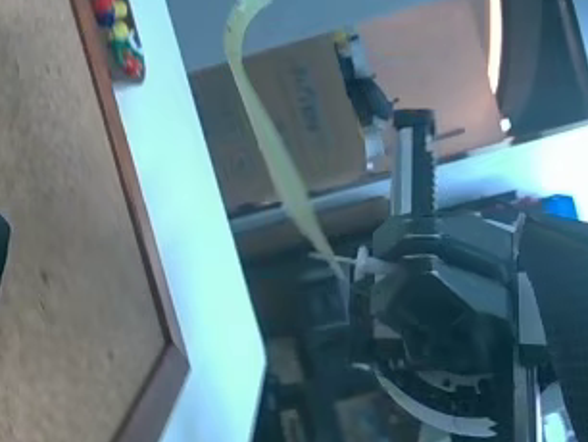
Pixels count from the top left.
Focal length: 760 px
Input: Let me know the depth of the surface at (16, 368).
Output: Around 159 mm.
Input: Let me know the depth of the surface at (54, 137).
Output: Around 215 mm.
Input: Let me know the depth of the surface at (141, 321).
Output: Around 262 mm.
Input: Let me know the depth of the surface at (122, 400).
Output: Around 225 mm.
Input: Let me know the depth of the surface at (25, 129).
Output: Around 194 mm.
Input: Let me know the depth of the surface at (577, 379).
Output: Around 93 mm.
